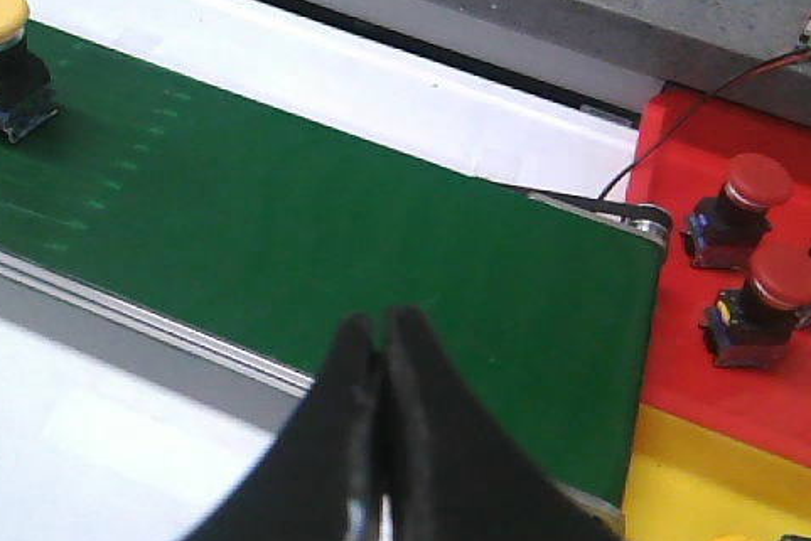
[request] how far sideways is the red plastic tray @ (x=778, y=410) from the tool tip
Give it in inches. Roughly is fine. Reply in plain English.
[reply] Around 9 inches right.
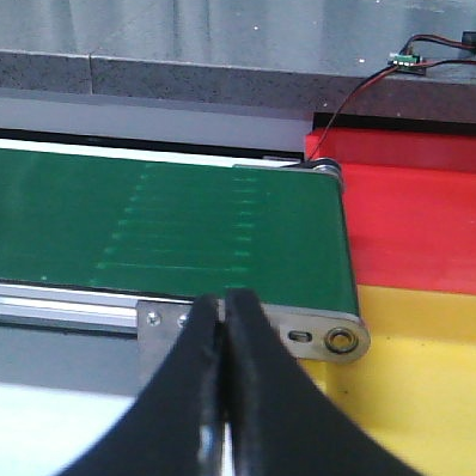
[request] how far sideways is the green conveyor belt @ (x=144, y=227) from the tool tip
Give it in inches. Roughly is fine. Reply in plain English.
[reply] Around 2 inches left.
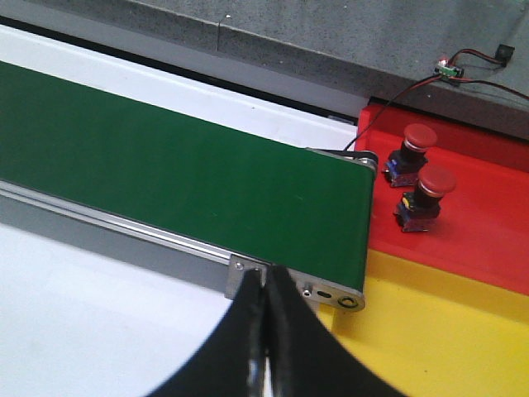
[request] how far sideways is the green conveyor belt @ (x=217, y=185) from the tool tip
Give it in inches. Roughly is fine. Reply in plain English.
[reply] Around 2 inches left.
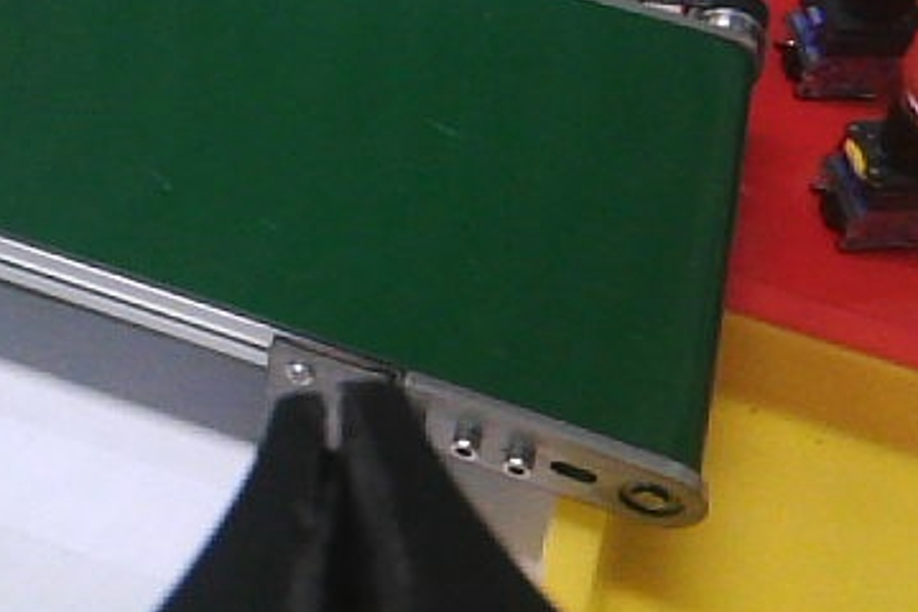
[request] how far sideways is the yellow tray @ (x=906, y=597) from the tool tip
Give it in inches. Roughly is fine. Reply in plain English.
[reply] Around 6 inches right.
